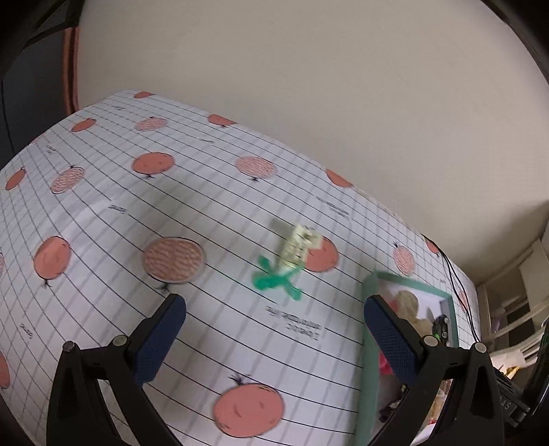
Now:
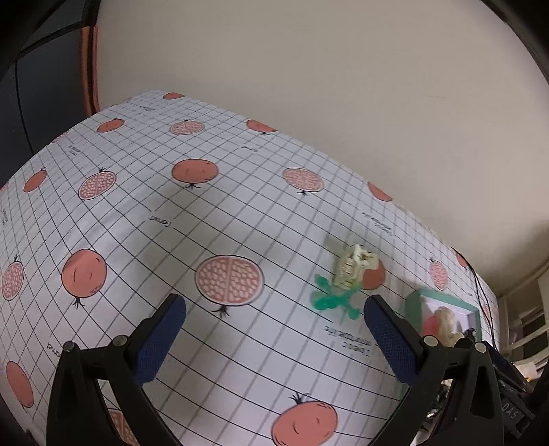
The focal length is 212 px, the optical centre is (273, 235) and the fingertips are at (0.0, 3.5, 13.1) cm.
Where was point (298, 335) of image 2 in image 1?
[237, 314]
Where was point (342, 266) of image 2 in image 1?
[287, 247]
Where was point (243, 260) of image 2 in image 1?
[187, 242]
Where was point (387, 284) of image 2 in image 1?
[340, 267]
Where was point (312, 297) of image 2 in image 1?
[254, 277]
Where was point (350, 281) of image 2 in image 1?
[294, 261]
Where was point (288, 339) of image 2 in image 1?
[227, 318]
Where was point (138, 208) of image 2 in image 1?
[100, 199]
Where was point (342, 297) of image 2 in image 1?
[283, 277]
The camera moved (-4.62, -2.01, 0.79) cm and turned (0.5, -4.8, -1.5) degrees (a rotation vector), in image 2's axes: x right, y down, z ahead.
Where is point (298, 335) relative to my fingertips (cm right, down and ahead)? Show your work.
Same point in image 1: (237, 314)
Lens distortion: too large to triangulate
Depth ≈ 19.6 cm
Right of the camera ≈ 2.5 cm
Down from the camera ≈ 10.1 cm
From the fingertips = (right, down, depth) − fingertips = (2.5, 10.1, 19.6) − (0.0, 3.5, 13.1) = (2.5, 6.6, 6.5) cm
Between the fingers? no
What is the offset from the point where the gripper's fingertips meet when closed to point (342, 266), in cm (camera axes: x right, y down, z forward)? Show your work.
Same point in image 1: (287, 247)
Lens distortion: too large to triangulate
Depth ≈ 24.2 cm
Right of the camera ≈ 8.3 cm
Down from the camera ≈ 3.7 cm
From the fingertips = (right, down, depth) − fingertips = (8.3, 3.7, 24.2) − (0.0, 3.5, 13.1) = (8.3, 0.2, 11.1) cm
Between the fingers? no
